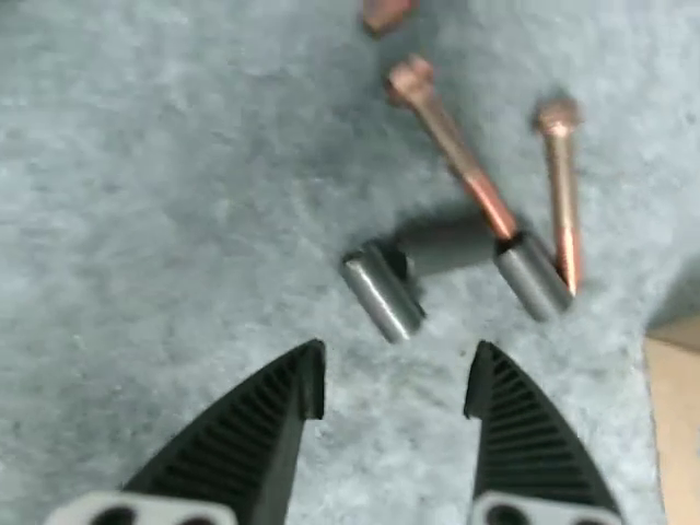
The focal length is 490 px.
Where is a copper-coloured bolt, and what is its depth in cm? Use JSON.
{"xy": [558, 119], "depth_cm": 18.7}
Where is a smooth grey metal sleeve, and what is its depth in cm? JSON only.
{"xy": [385, 298], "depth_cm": 17.2}
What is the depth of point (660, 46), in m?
0.21
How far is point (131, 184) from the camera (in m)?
0.16
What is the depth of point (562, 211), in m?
0.20
